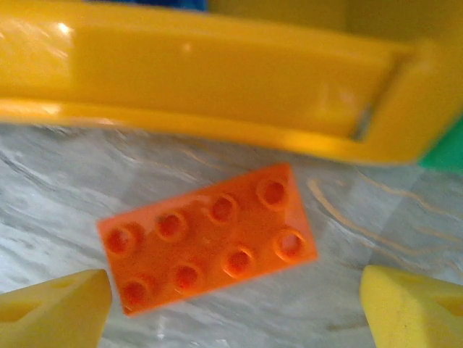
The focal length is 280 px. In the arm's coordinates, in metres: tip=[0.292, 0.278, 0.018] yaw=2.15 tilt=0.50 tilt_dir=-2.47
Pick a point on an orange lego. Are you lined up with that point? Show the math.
Orange lego: pixel (236, 230)
Going straight down, the gripper lands at: (235, 281)
Offset right in the picture ~ 0.001 m
Offset up in the picture ~ 0.017 m
Picture right, in the arm's axes = (cos(yaw), sin(yaw)) = (cos(2.15), sin(2.15)) = (-0.547, 0.837)
Picture up, in the arm's axes = (-sin(yaw), cos(yaw)) = (-0.837, -0.547)
Move = offset right * picture right + offset up * picture up = 0.001 * (-0.547, 0.837) + 0.017 * (-0.837, -0.547) = (-0.015, -0.008) m
New position = tip + move = (0.292, 0.278) + (-0.015, -0.008) = (0.277, 0.270) m
Distance to move = sqrt((-0.015)**2 + (-0.008)**2) = 0.017 m
Lined up (within 0.02 m)? 0.017 < 0.02, so yes
